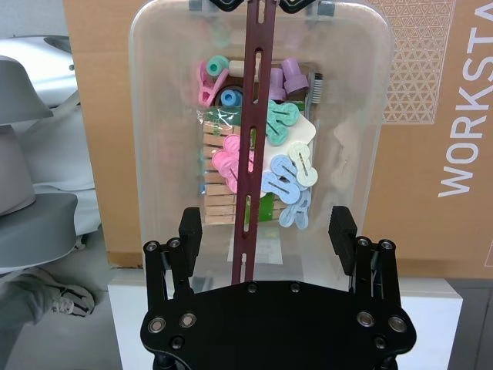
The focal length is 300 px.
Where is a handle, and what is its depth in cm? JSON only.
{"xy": [253, 116], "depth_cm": 20.2}
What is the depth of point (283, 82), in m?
0.342
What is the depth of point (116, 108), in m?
0.395
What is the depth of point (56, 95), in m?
0.540
